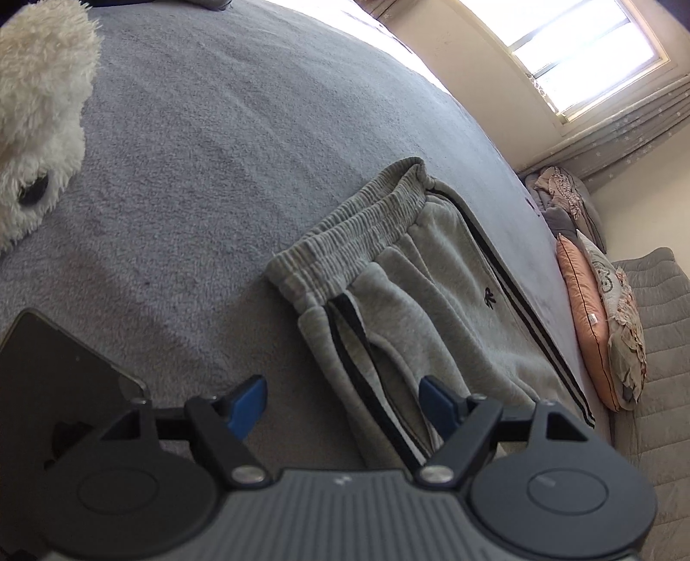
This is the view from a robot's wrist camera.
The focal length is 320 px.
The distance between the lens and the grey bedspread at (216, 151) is 199 mm.
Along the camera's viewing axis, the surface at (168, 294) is 144 mm out.
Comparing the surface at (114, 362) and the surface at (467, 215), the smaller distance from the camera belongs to the surface at (114, 362).
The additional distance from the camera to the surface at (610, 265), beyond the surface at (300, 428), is 745 mm.
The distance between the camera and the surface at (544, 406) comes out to 82 mm.
